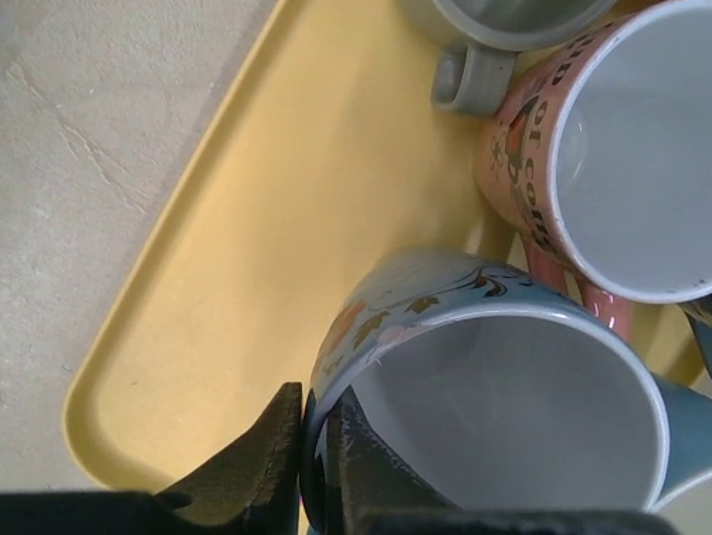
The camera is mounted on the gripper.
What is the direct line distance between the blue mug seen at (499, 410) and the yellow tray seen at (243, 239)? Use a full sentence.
The estimated distance from the yellow tray seen at (243, 239) to the blue mug seen at (499, 410) is 0.109 m.
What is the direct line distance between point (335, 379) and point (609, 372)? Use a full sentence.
The estimated distance from point (609, 372) to point (335, 379) is 0.067 m.
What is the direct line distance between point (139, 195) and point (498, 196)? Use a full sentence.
The estimated distance from point (498, 196) to point (139, 195) is 0.126 m.
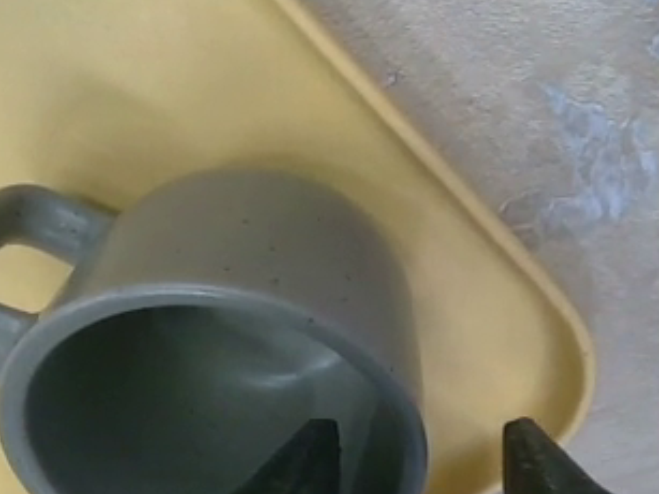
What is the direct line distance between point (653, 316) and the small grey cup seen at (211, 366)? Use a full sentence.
The estimated distance from the small grey cup seen at (211, 366) to point (653, 316) is 0.096 m.
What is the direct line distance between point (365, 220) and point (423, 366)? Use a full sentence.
The estimated distance from point (423, 366) to point (365, 220) is 0.047 m.
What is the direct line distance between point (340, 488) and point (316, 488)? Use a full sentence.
The estimated distance from point (316, 488) to point (340, 488) is 0.035 m.
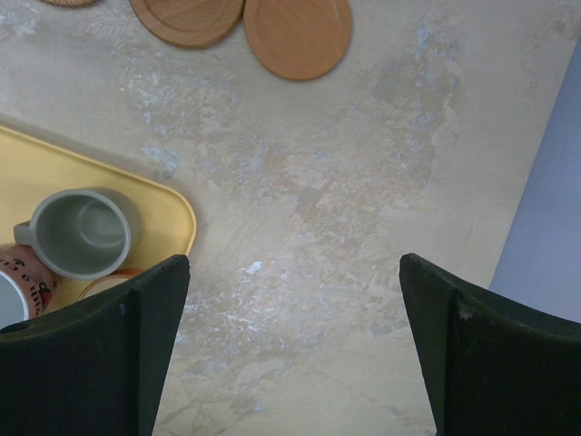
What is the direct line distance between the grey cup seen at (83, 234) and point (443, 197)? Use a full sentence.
The estimated distance from point (443, 197) to the grey cup seen at (83, 234) is 0.327 m.
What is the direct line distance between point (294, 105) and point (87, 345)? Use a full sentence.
The estimated distance from point (87, 345) to point (294, 105) is 0.269 m.
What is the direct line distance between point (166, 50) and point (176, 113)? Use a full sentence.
The estimated distance from point (176, 113) to point (166, 50) is 0.050 m.
